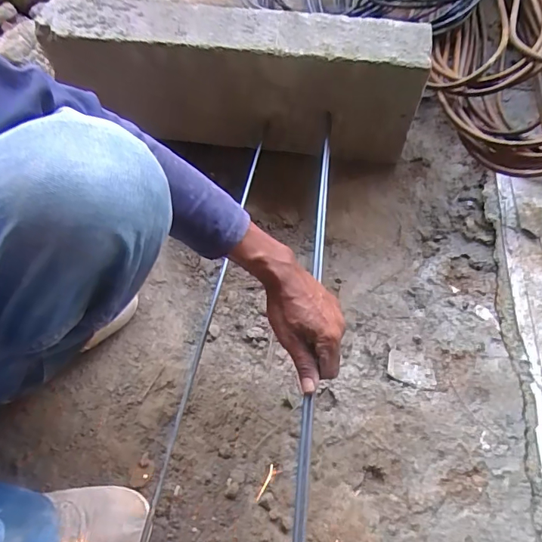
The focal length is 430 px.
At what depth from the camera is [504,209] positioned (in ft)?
2.24

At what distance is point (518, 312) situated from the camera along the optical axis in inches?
24.23

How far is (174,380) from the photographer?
0.59 meters

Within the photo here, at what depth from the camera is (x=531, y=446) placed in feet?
1.78

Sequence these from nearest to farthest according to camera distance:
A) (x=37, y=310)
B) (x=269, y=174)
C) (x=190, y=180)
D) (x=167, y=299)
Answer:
1. (x=37, y=310)
2. (x=190, y=180)
3. (x=167, y=299)
4. (x=269, y=174)

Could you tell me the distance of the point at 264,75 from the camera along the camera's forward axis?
2.107 feet

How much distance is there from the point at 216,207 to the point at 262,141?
0.35m

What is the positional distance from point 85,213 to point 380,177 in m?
0.59

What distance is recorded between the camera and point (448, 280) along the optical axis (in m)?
0.67

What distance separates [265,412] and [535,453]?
332 mm

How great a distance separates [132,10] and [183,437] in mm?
635

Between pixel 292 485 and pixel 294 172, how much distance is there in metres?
0.50

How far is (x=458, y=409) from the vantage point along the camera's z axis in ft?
1.88

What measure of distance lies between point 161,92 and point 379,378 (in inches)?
22.17

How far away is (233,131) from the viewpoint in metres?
0.76

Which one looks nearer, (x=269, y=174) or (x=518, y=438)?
(x=518, y=438)

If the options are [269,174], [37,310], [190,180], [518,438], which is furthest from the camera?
[269,174]

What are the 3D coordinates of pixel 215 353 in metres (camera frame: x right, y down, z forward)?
(-0.081, 0.120, 0.635)

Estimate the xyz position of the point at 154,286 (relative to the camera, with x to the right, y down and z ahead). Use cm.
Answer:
(-17.8, 2.4, 65.6)

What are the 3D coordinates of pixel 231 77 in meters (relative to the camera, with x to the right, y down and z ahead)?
(-0.061, -0.299, 0.659)

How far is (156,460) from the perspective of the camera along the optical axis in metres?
0.55

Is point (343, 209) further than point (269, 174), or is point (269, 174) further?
point (269, 174)

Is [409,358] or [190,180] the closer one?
[190,180]
